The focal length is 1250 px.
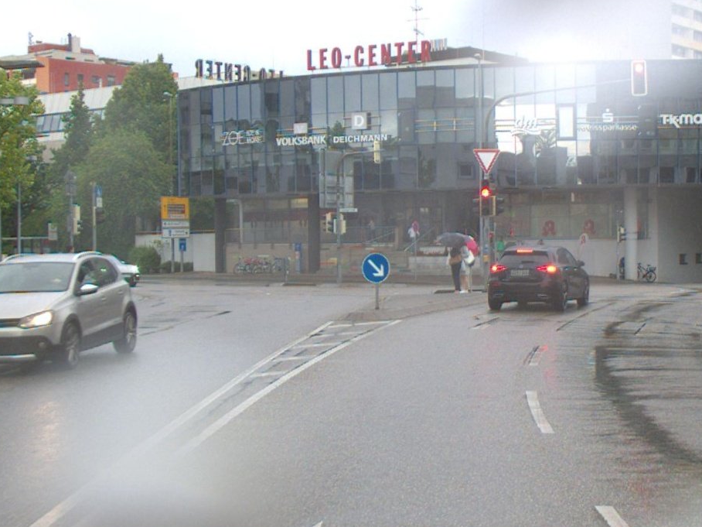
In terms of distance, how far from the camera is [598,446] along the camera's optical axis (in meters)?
9.71

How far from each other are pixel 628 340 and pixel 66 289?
8.97m

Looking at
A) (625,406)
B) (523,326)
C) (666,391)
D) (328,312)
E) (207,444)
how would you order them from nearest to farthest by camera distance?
(207,444) < (625,406) < (666,391) < (523,326) < (328,312)

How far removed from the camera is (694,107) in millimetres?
72947

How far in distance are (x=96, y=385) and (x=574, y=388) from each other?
5.45 meters

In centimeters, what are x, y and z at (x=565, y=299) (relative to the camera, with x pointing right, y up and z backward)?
(490, -78, -2821)

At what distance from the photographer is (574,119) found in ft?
239

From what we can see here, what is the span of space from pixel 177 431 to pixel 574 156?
64.5 meters

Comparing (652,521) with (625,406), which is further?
(625,406)

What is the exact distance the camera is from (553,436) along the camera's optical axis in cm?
1026

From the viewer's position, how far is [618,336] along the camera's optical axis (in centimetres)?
2102

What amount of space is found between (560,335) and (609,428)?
10.6m

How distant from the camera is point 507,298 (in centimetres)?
2841

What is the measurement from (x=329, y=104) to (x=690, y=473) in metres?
18.1

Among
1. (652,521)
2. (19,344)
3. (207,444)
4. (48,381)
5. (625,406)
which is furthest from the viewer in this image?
(19,344)

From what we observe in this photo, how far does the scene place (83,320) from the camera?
1705 centimetres

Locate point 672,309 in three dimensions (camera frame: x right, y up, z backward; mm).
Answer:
(7382, -1010, -28260)

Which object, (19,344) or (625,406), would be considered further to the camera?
(19,344)

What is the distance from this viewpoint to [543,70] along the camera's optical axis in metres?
73.1

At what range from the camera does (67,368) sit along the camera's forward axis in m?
16.9

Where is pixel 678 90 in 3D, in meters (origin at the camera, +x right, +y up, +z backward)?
(19.26, 9.69, -72.23)

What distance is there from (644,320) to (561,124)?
49.2 meters

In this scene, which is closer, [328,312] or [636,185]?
[328,312]
